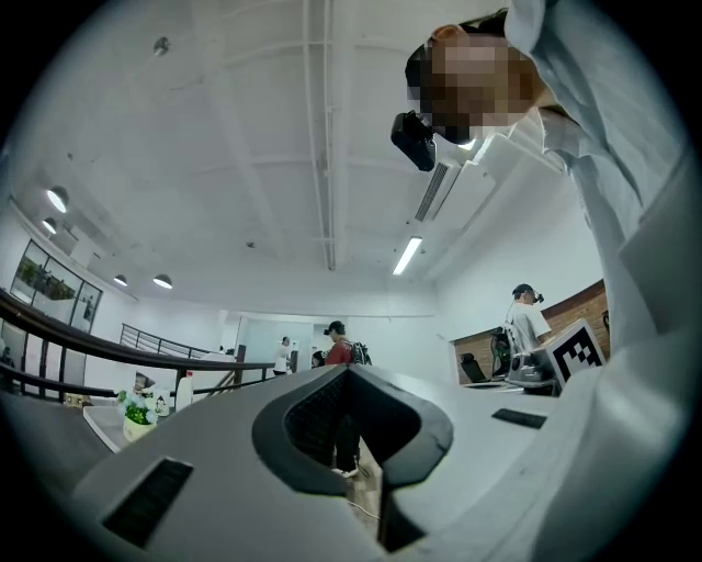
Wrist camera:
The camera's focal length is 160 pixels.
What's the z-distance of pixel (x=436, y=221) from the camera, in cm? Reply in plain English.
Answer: The camera is separated from pixel (x=436, y=221) by 207cm.
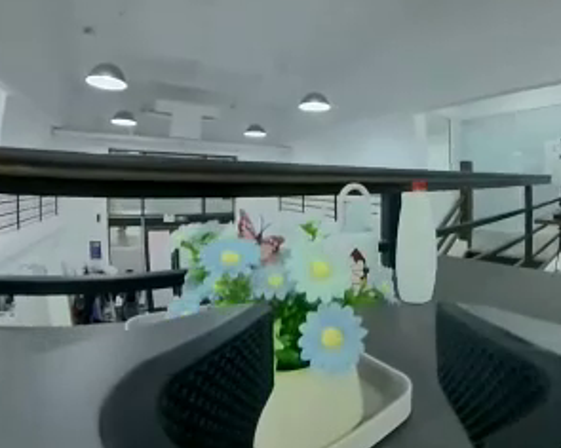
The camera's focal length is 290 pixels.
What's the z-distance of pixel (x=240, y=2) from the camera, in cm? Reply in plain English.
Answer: The camera is separated from pixel (x=240, y=2) by 331cm.
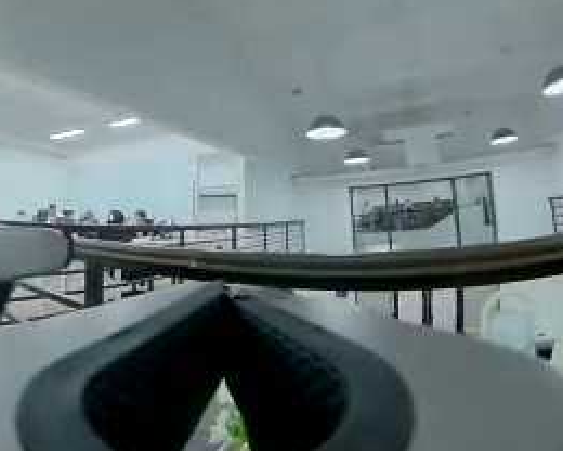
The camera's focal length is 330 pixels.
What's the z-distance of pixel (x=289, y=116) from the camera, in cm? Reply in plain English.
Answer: The camera is separated from pixel (x=289, y=116) by 620cm.
